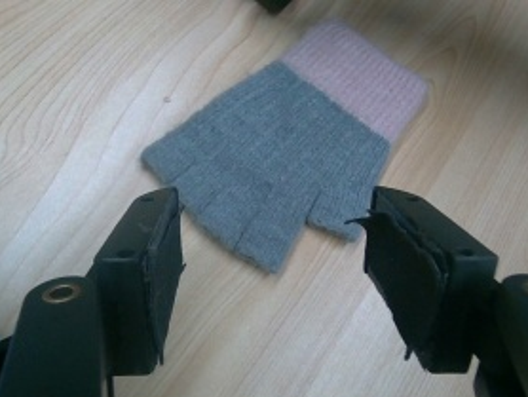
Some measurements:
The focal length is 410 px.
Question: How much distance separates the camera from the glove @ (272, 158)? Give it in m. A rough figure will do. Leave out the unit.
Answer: 0.23

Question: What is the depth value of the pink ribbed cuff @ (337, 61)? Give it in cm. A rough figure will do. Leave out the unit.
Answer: 26

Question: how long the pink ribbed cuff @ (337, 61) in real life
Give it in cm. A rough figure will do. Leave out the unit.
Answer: 8

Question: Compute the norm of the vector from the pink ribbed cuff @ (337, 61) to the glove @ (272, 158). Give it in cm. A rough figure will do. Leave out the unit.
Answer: 9

